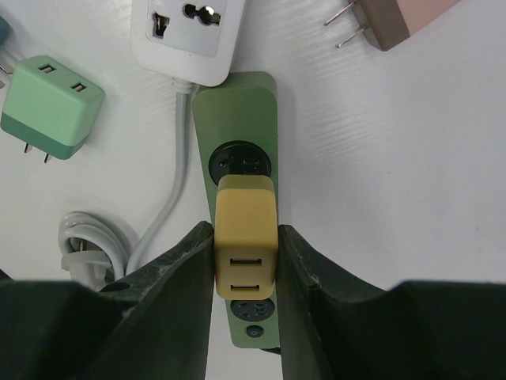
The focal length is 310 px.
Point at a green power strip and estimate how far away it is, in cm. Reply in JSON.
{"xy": [234, 112], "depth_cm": 16.3}
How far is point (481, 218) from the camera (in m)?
0.231
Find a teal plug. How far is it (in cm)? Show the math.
Pixel: (51, 107)
Opposite edges: (31, 146), (66, 69)
Size in pixels = sqrt((66 - 31)^2 + (146 - 69)^2) = 85 px
True size ≈ 5.0 cm
Distance = focal length * true size / size in pixels = 310 * 5.0 / 85 = 18.2 cm
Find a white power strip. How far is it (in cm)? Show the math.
Pixel: (183, 39)
Opposite edges: (131, 43), (236, 43)
Size in pixels = 236 - 131 = 105 px
True size ≈ 4.9 cm
Distance = focal length * true size / size in pixels = 310 * 4.9 / 105 = 14.5 cm
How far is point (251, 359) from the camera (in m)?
0.359
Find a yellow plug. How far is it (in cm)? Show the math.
Pixel: (247, 214)
Opposite edges: (246, 175), (246, 299)
Size in pixels = 299 - 175 = 124 px
True size ≈ 5.7 cm
Distance = focal length * true size / size in pixels = 310 * 5.7 / 124 = 14.2 cm
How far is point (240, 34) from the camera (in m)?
0.167
